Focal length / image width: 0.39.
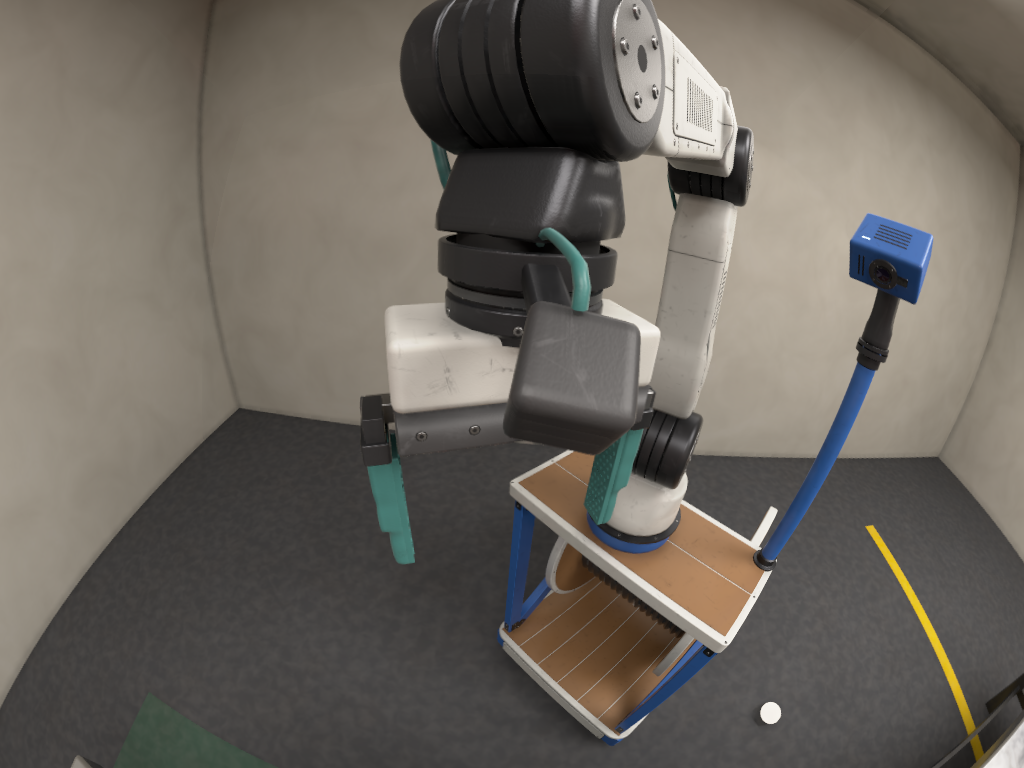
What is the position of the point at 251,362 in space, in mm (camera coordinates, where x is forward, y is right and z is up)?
(2188, -1698, 140)

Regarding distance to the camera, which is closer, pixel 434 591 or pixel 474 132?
pixel 474 132

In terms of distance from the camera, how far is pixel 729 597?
52.6cm

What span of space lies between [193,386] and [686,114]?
8.857ft

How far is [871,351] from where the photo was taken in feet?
1.234

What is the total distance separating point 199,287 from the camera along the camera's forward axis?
1.849 m

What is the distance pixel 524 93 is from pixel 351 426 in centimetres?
246.1

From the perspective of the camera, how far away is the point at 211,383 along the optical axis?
6.773 ft

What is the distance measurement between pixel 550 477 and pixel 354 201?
5.440 ft

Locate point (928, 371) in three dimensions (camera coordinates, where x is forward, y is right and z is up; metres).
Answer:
(1.775, 3.127, 0.094)

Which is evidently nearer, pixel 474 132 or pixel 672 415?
pixel 474 132

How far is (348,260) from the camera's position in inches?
72.79

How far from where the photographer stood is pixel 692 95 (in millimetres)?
174

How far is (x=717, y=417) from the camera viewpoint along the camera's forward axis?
6.897 feet

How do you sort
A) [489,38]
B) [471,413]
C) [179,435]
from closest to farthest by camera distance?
1. [489,38]
2. [471,413]
3. [179,435]

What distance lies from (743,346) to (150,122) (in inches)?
135.72

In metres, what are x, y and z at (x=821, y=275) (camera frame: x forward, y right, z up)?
(1.641, 1.694, 0.594)

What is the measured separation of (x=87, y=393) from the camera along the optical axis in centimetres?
109.0

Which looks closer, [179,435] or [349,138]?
[349,138]

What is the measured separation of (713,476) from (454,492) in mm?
1465

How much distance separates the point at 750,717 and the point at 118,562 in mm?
2765

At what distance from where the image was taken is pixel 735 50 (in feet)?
3.865

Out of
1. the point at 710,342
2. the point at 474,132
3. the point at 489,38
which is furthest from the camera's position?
the point at 710,342
